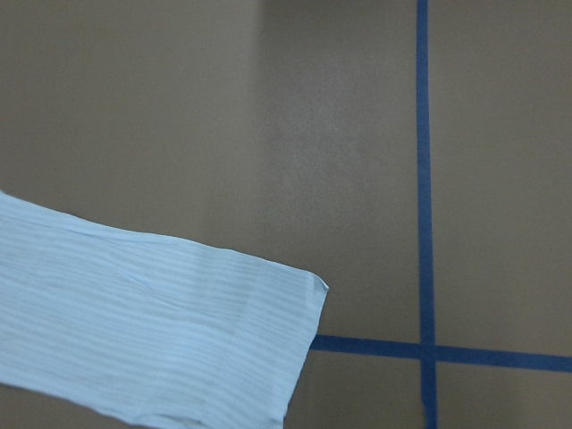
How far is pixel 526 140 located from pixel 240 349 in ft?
0.881

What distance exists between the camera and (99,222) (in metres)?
0.310

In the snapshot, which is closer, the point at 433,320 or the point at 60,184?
the point at 433,320

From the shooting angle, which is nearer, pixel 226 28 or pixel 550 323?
pixel 550 323

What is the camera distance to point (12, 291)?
290 mm

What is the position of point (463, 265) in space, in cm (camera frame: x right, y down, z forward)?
(12.5, 3.7, 29.2)

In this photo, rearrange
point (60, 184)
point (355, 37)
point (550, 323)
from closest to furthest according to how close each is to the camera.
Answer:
point (550, 323), point (60, 184), point (355, 37)

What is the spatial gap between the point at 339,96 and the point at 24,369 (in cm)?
30.3

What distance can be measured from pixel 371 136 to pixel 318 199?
0.225ft

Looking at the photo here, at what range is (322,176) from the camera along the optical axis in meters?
0.318

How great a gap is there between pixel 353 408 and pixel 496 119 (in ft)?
0.805

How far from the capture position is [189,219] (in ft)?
1.013

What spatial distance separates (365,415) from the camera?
261 millimetres

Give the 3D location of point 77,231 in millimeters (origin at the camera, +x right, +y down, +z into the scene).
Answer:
(-155, 14, 305)

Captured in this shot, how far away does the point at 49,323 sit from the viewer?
0.283m

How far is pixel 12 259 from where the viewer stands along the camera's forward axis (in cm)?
29.7

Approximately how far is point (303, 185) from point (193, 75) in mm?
138

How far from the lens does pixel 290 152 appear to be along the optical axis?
0.325m

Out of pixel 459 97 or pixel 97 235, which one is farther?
pixel 459 97

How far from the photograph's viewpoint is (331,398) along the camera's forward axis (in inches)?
10.41

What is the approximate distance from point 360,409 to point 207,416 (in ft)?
0.316

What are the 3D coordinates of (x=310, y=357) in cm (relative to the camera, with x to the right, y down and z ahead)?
(1.6, 9.6, 27.4)

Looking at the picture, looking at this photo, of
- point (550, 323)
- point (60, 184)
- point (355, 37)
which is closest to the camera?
point (550, 323)
